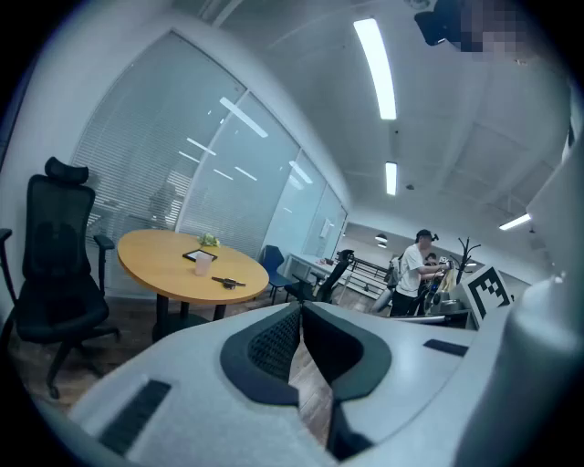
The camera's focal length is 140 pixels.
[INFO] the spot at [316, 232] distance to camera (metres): 2.921
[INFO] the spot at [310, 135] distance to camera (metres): 1.981
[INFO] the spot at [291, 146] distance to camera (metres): 1.767
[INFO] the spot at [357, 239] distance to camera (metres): 5.022
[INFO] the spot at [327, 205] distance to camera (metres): 2.994
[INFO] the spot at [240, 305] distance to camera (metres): 1.593
